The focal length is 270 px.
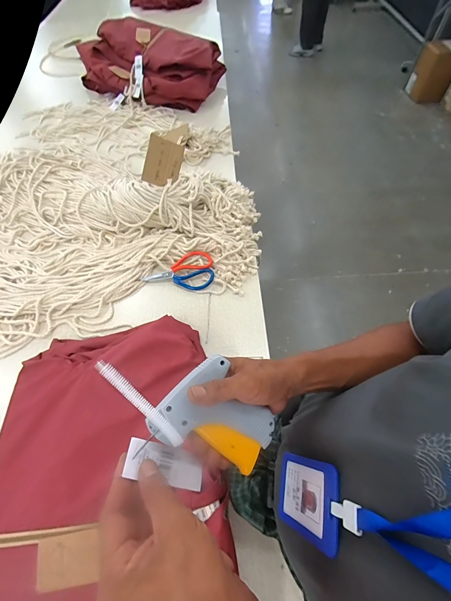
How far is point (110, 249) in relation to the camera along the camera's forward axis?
73.6 centimetres

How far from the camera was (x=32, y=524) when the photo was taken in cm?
37.4

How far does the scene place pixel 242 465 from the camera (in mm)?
276

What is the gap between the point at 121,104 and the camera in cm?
114.1

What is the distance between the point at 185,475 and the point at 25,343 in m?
0.555

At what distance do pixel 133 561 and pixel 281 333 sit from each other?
125.9cm

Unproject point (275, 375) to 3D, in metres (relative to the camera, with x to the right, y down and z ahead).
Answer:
(0.053, 0.079, 0.283)

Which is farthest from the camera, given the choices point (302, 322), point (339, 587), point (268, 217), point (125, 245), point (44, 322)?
point (268, 217)

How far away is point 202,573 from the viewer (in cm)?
17.8

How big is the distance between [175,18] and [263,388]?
2530 mm

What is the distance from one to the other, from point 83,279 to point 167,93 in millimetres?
879

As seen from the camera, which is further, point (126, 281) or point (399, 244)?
point (399, 244)

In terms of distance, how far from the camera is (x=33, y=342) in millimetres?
621

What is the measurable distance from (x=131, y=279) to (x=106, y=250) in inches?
5.00

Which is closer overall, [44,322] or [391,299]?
[44,322]

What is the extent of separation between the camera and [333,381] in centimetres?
32.1

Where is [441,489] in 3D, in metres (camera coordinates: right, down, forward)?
(0.128, 0.111, 0.159)

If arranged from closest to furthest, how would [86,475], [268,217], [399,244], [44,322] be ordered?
[86,475] < [44,322] < [399,244] < [268,217]

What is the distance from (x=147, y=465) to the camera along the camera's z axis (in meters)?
0.239

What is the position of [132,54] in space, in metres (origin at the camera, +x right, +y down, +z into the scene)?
(-0.378, -1.001, 1.097)

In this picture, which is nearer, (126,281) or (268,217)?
(126,281)

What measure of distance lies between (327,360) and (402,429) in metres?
0.124

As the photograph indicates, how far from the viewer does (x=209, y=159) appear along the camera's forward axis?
98.3cm
